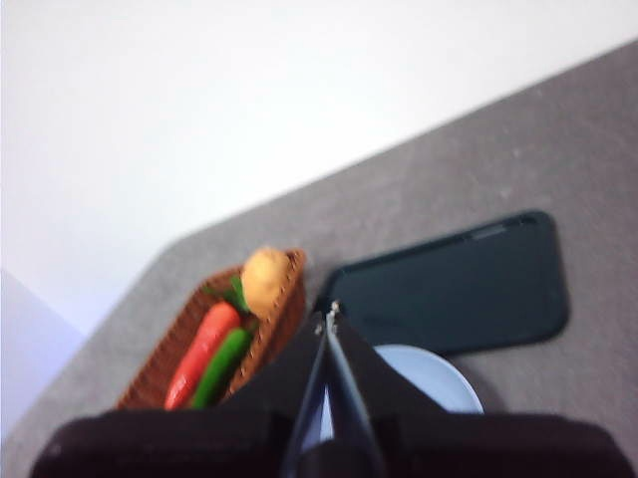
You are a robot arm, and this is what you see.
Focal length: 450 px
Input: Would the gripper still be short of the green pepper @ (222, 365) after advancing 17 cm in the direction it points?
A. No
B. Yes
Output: B. Yes
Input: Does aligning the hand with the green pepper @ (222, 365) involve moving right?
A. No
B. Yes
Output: A. No
